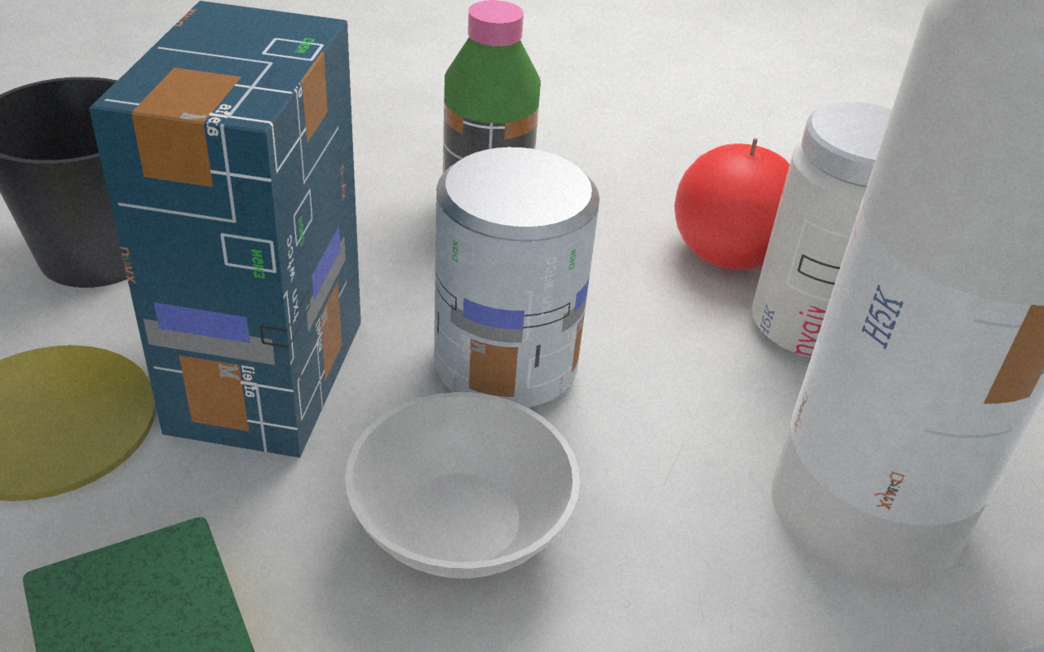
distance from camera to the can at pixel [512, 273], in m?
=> 0.456m
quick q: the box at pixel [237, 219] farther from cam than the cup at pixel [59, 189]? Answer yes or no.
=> no
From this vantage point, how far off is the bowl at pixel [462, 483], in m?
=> 0.472m
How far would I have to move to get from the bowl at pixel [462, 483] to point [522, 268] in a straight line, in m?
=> 0.102m
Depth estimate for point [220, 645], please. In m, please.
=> 0.376m
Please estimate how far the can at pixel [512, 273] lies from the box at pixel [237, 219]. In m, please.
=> 0.120m
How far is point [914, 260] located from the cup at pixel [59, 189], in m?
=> 0.397m
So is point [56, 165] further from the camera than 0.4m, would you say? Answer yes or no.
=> yes
